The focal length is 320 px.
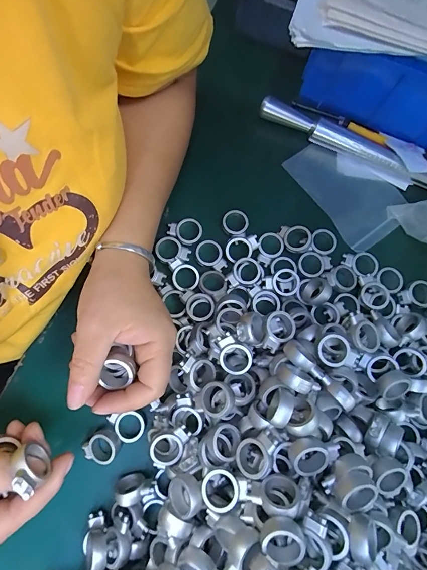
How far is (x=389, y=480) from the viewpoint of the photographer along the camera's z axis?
0.804 feet

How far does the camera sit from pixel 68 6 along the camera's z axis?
140mm

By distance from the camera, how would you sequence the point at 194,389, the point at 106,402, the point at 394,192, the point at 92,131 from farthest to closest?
the point at 394,192 → the point at 194,389 → the point at 106,402 → the point at 92,131

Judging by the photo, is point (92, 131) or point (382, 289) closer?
point (92, 131)

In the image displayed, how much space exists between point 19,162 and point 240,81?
0.336m

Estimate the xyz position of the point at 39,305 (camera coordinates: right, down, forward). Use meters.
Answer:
(-0.129, 0.015, 0.234)

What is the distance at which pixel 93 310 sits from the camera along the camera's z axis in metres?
0.209

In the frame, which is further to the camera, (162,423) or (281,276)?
(281,276)

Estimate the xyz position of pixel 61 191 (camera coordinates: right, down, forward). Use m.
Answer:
(-0.091, -0.056, 0.188)

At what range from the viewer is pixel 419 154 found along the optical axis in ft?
1.129

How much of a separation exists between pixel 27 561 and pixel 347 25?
0.507 m

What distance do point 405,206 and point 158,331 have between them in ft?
0.921

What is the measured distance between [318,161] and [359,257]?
11.1 cm

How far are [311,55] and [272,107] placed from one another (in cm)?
8.4

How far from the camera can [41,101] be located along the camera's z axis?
147 millimetres

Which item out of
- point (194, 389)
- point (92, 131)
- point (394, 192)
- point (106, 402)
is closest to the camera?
point (92, 131)

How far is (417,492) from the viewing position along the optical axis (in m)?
0.259

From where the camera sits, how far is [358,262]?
1.047 ft

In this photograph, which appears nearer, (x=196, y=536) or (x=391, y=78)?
(x=196, y=536)

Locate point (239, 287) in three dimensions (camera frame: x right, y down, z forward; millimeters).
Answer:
(24, 2, 304)

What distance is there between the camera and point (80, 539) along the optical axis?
0.869 ft

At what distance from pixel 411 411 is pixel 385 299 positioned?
9.7 centimetres

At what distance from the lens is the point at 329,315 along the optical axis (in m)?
0.308
